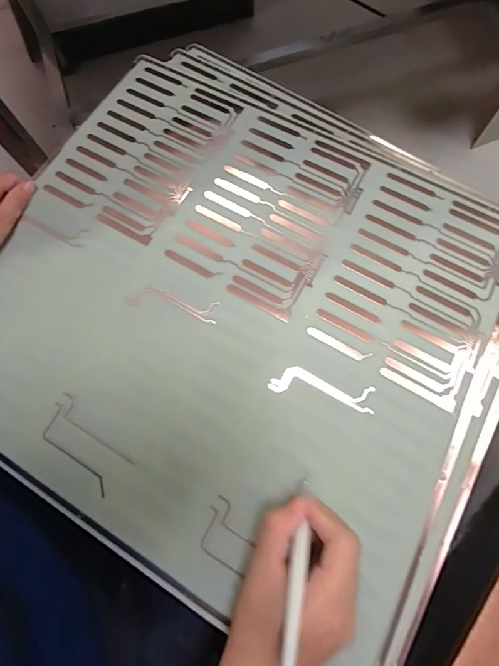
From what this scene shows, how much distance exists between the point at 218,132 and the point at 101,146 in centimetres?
13.2

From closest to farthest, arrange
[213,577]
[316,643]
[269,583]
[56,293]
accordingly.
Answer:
1. [316,643]
2. [269,583]
3. [213,577]
4. [56,293]

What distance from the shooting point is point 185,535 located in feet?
1.140

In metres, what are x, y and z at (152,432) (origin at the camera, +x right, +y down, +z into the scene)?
(-0.084, 0.078, 0.363)

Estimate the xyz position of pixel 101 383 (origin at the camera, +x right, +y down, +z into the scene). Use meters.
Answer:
(-0.132, 0.038, 0.368)

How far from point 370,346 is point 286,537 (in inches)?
6.55

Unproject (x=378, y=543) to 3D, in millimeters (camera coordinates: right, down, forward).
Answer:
(100, 155, 344)

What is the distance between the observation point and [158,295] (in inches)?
14.82

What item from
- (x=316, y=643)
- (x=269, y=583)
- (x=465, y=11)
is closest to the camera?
(x=316, y=643)

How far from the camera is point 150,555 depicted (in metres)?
0.343

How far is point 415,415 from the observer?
1.166ft

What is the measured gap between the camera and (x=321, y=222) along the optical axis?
391mm

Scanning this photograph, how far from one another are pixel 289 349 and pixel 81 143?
32.3 centimetres

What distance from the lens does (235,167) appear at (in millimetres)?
401

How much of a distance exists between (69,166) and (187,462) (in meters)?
0.326

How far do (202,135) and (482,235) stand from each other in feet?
1.045

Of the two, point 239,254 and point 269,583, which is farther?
point 239,254

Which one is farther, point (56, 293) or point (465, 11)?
point (465, 11)

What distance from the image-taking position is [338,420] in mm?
361

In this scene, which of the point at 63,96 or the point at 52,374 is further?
the point at 63,96

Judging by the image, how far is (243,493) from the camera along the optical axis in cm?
35.4

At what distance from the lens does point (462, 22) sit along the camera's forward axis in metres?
0.869

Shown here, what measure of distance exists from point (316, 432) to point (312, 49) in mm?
908
